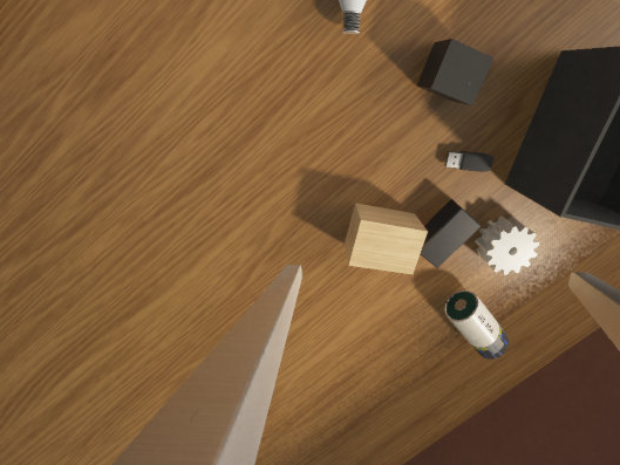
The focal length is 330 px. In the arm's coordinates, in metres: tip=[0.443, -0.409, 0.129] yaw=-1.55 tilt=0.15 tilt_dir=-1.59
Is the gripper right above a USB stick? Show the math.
USB stick: at (469, 161)
Where the gripper would land: (371, 171)
Gap right in the picture ≈ 0.076 m
Gap up in the picture ≈ 0.009 m
Picture right, in the arm's axes = (cos(yaw), sin(yaw)) = (cos(-1.55), sin(-1.55)) = (0.021, -1.000)
Picture up, in the arm's axes = (-sin(yaw), cos(yaw)) = (1.000, 0.021)
Move = gap right * picture right + gap up * picture up = 0.076 * (0.021, -1.000) + 0.009 * (1.000, 0.021) = (0.011, -0.076) m
New position = tip + move = (0.443, -0.409) + (0.011, -0.076) = (0.454, -0.485) m
Length of the move = sqrt(0.011^2 + (-0.076)^2) = 0.077 m
Lined up (within 0.02 m)? 0.077 >= 0.02, so no
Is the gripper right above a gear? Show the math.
Gear: at (506, 245)
Where the gripper would land: (371, 171)
Gap right in the picture ≈ 0.114 m
Gap up in the picture ≈ -0.060 m
Picture right, in the arm's axes = (cos(yaw), sin(yaw)) = (cos(-1.55), sin(-1.55)) = (0.021, -1.000)
Picture up, in the arm's axes = (-sin(yaw), cos(yaw)) = (1.000, 0.021)
Move = gap right * picture right + gap up * picture up = 0.114 * (0.021, -1.000) + (-0.060) * (1.000, 0.021) = (-0.058, -0.115) m
New position = tip + move = (0.443, -0.409) + (-0.058, -0.115) = (0.385, -0.524) m
Length of the move = sqrt((-0.058)^2 + (-0.115)^2) = 0.129 m
Lined up (within 0.02 m)? 0.129 >= 0.02, so no
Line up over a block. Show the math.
Block: at (385, 239)
Where the gripper would land: (371, 171)
Gap right in the picture ≈ 0.006 m
Gap up in the picture ≈ -0.043 m
Picture right, in the arm's axes = (cos(yaw), sin(yaw)) = (cos(-1.55), sin(-1.55)) = (0.021, -1.000)
Picture up, in the arm's axes = (-sin(yaw), cos(yaw)) = (1.000, 0.021)
Move = gap right * picture right + gap up * picture up = 0.006 * (0.021, -1.000) + (-0.043) * (1.000, 0.021) = (-0.043, -0.007) m
New position = tip + move = (0.443, -0.409) + (-0.043, -0.007) = (0.400, -0.416) m
Length of the move = sqrt((-0.043)^2 + (-0.007)^2) = 0.044 m
Already lined up (within 0.02 m)? 0.044 >= 0.02, so no
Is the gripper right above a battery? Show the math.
Battery: at (477, 325)
Where the gripper would land: (371, 171)
Gap right in the picture ≈ 0.092 m
Gap up in the picture ≈ -0.132 m
Picture right, in the arm's axes = (cos(yaw), sin(yaw)) = (cos(-1.55), sin(-1.55)) = (0.021, -1.000)
Picture up, in the arm's axes = (-sin(yaw), cos(yaw)) = (1.000, 0.021)
Move = gap right * picture right + gap up * picture up = 0.092 * (0.021, -1.000) + (-0.132) * (1.000, 0.021) = (-0.130, -0.095) m
New position = tip + move = (0.443, -0.409) + (-0.130, -0.095) = (0.313, -0.504) m
Length of the move = sqrt((-0.130)^2 + (-0.095)^2) = 0.161 m
Lined up (within 0.02 m)? 0.161 >= 0.02, so no
